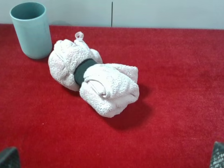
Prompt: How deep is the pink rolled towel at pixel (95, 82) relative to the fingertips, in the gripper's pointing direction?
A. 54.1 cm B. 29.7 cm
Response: B

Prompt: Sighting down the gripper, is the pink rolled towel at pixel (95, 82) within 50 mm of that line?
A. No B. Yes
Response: A

